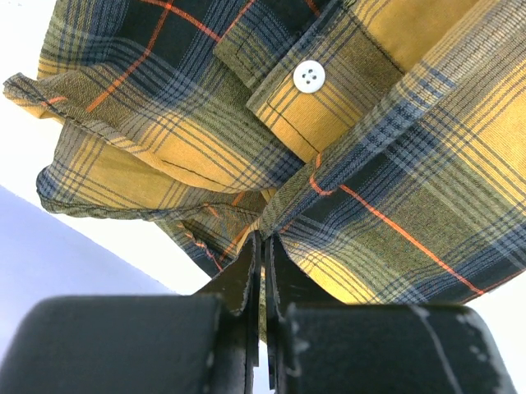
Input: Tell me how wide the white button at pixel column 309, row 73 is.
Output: 1.3cm
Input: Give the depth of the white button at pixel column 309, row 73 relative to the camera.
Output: 13.1cm
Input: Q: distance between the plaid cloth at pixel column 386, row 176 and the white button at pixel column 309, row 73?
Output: 5.7cm
